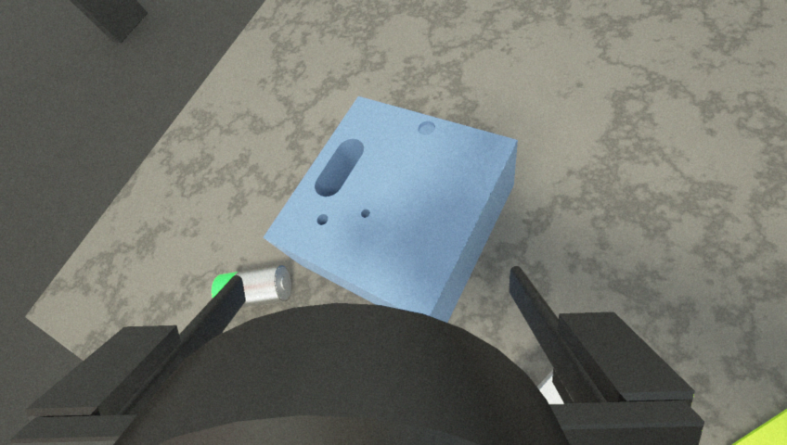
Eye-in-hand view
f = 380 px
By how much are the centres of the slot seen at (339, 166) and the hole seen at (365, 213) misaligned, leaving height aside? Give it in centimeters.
5

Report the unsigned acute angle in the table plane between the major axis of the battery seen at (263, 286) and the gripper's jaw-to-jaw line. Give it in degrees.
3

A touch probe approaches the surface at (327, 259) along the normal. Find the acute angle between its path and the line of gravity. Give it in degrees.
0

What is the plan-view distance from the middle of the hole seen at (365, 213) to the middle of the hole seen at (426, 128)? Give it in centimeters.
9

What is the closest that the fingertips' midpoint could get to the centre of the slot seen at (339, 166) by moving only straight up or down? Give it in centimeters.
15

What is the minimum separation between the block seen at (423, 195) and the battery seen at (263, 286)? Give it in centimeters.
1

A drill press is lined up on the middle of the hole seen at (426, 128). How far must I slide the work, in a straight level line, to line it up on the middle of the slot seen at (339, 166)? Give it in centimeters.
8

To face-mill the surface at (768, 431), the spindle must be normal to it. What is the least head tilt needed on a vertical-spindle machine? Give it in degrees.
1

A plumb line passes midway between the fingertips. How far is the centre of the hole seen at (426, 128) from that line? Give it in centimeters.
17

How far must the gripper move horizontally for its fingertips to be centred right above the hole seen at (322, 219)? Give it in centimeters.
12

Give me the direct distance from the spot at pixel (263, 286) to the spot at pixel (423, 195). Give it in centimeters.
16

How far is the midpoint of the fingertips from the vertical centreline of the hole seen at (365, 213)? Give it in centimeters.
10

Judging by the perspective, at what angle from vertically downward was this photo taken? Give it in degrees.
29

